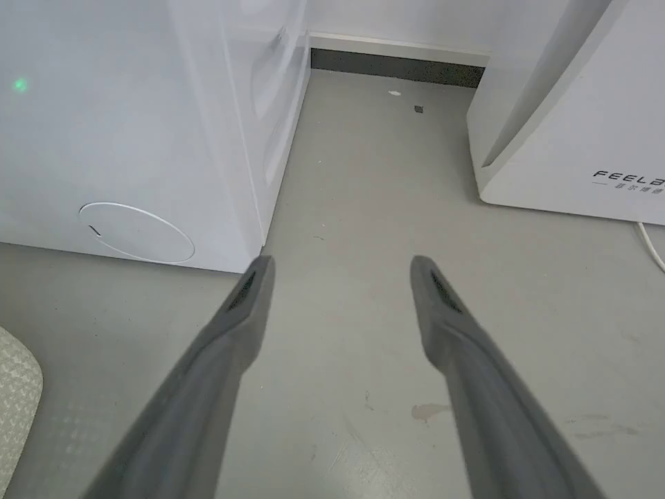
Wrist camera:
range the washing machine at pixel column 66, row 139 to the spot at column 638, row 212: 0.670 m
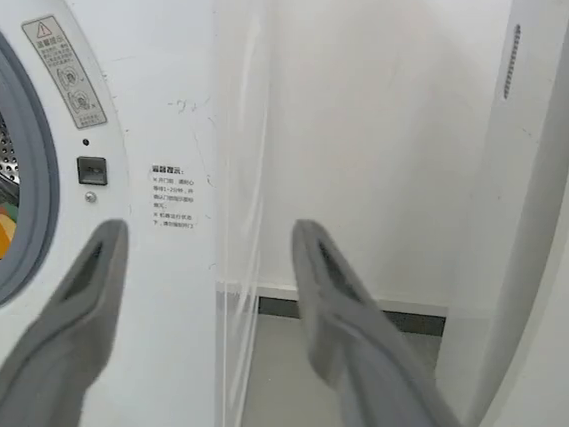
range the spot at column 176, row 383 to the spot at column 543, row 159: 0.404 m
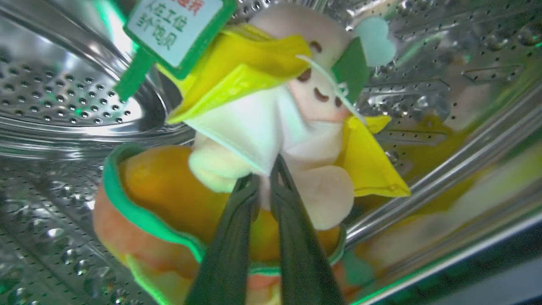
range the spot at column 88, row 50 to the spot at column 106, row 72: 0.031 m
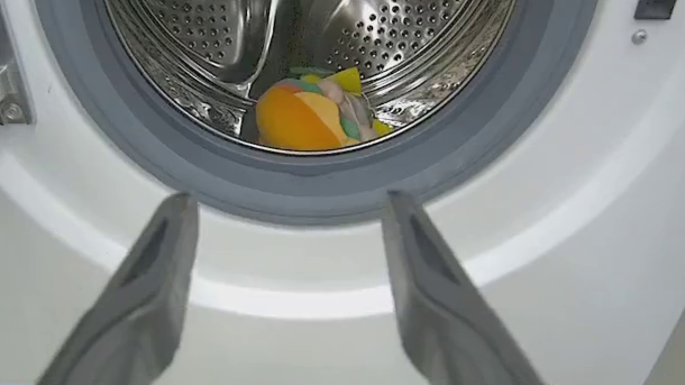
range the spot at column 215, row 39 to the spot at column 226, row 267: 0.384 m
